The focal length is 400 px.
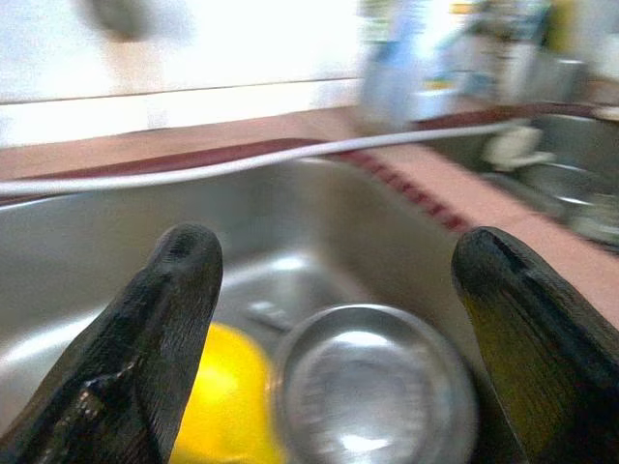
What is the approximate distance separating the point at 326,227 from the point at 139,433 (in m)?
0.38

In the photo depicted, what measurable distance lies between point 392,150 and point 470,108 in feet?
0.69

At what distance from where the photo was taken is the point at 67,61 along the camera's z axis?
1.091ft

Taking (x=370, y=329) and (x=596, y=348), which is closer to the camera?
(x=596, y=348)

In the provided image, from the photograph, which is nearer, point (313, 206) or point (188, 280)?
point (188, 280)

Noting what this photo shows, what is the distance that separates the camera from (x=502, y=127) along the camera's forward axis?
523 millimetres

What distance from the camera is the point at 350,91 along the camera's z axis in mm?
501

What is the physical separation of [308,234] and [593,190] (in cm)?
48.0

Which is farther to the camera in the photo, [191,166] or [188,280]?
[191,166]

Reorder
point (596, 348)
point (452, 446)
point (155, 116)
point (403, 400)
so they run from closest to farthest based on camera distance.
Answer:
point (596, 348) → point (452, 446) → point (403, 400) → point (155, 116)

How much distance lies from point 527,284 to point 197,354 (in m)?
0.07

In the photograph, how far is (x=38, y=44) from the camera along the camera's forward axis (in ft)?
1.04

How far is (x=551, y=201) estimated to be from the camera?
56.8 centimetres

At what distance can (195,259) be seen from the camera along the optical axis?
0.274 ft

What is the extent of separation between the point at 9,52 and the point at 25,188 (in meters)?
0.12

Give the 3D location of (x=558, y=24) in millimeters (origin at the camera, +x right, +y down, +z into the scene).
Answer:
(326, -277, 511)

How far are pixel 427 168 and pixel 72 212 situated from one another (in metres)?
0.32

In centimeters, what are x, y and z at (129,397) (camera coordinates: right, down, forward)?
(-2.7, 2.5, 5.8)

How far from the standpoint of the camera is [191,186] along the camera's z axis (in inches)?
13.79

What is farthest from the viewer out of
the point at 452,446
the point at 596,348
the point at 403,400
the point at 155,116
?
the point at 155,116

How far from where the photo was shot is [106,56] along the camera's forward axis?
0.34m

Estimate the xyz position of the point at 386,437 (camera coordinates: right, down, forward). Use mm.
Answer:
(60, 167, 316)

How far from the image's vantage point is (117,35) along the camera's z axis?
34.1 cm
